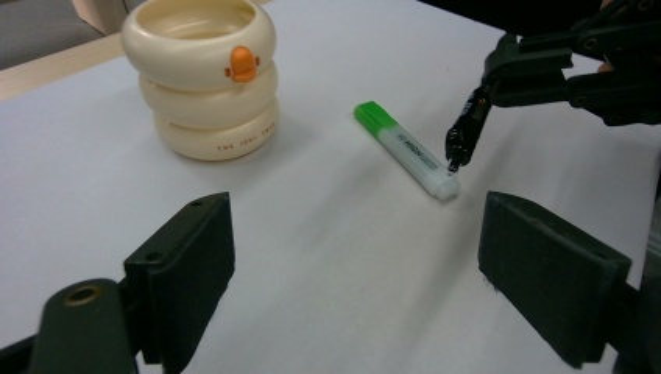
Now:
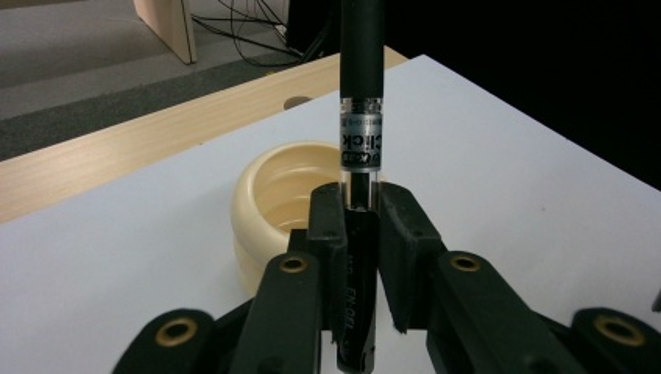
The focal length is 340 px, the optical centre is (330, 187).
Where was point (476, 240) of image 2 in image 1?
[383, 95]
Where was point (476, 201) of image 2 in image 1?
[384, 70]
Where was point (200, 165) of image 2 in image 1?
[120, 72]
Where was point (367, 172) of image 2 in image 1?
moved
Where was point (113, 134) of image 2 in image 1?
[34, 66]
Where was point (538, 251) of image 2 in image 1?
[440, 97]
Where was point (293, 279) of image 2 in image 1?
on the gripper
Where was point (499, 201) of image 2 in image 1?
[406, 68]
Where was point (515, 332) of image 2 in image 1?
on the gripper
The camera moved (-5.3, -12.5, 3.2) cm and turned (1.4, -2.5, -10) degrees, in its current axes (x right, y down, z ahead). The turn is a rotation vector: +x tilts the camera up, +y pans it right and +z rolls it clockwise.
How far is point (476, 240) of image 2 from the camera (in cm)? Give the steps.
In image 1: (383, 95)
Lens distortion: small
With the camera's turn undone = (383, 95) rotated by (-1.4, 2.5, 10) degrees = (412, 115)
Parallax in y = 115 - 240 = -125 px
Pixels from centre = 115 - 187 = -72 px
Depth = (focal length * move down - pixels from centre * move ahead) / parallax = (340 * (-12.5) - (-72) * 3.2) / (-125) = (-4250 - (-230.4)) / (-125) = -4019.6 / (-125) = 32.2 cm
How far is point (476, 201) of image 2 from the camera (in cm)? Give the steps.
In image 1: (384, 70)
Lens distortion: small
With the camera's turn undone = (384, 70) rotated by (-1.4, 2.5, 10) degrees = (418, 91)
Parallax in y = 91 - 201 = -110 px
Pixels from centre = 91 - 187 = -96 px
Depth = (focal length * move down - pixels from centre * move ahead) / parallax = (340 * (-12.5) - (-96) * 3.2) / (-110) = (-4250 - (-307.2)) / (-110) = -3942.8 / (-110) = 35.8 cm
